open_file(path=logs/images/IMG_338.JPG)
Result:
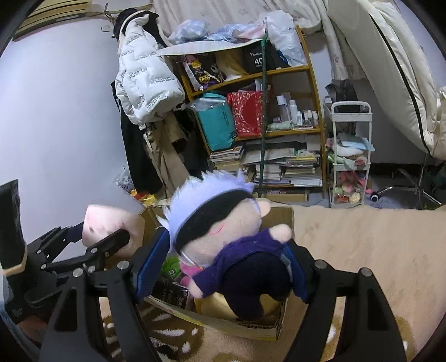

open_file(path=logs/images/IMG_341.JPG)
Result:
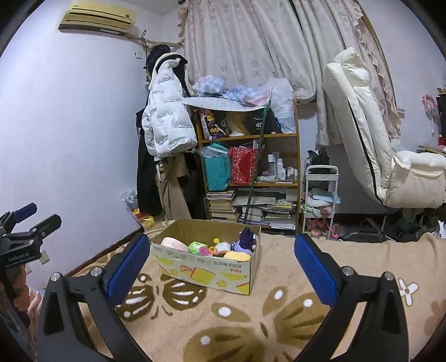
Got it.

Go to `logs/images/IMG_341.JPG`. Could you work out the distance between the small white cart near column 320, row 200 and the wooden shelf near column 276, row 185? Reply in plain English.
From the small white cart near column 320, row 200 to the wooden shelf near column 276, row 185 it is 12.5 inches.

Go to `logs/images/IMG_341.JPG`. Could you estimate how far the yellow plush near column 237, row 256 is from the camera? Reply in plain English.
The distance from the camera to the yellow plush near column 237, row 256 is 13.2 inches.

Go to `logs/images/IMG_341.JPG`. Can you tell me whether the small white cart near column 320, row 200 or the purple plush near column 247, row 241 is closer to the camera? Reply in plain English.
Comparing the small white cart near column 320, row 200 with the purple plush near column 247, row 241, the nearer to the camera is the purple plush.

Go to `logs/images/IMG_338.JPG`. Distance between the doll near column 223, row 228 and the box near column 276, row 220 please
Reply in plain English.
Straight-line distance, the doll near column 223, row 228 to the box near column 276, row 220: 5.2 inches.

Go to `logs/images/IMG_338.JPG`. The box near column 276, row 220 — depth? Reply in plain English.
In camera coordinates, the box near column 276, row 220 has a depth of 8.2 inches.

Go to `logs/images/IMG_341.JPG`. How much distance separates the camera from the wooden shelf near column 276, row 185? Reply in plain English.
The wooden shelf near column 276, row 185 appears at a camera distance of 43.2 inches.

